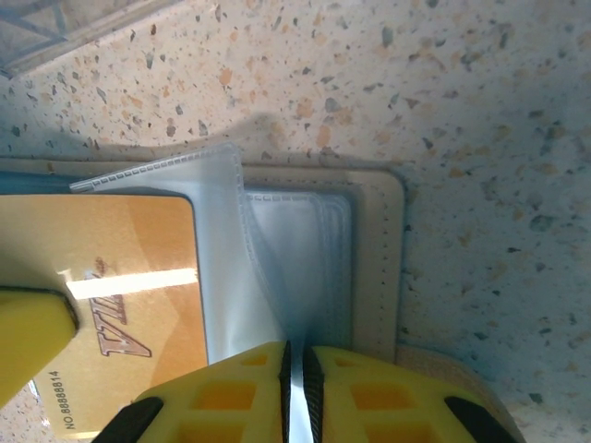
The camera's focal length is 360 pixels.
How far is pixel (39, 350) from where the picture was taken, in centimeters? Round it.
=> 10 cm
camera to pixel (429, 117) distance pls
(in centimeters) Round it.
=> 7 cm
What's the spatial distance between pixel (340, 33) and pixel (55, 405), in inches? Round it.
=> 5 in
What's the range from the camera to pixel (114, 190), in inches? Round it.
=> 4 in
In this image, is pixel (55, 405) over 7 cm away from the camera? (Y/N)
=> Y
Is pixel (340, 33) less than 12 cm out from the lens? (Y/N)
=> Y
